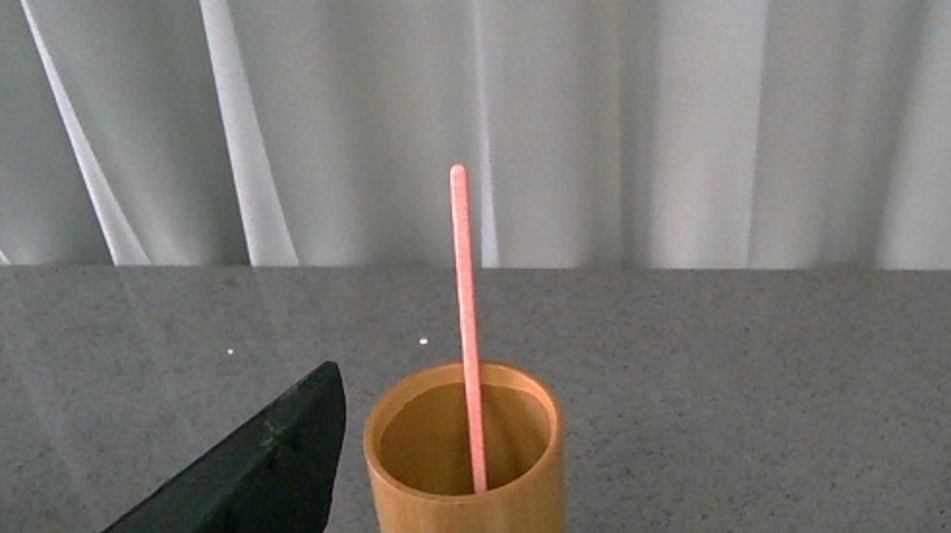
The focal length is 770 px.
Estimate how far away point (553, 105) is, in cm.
57.6
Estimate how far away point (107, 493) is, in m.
0.452
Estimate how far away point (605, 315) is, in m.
0.592
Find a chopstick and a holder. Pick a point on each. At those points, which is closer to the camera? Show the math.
Chopstick: pixel (468, 321), depth ≈ 34.3 cm
Holder: pixel (468, 532), depth ≈ 28.9 cm
Depths: 28.9 < 34.3
Closer: holder
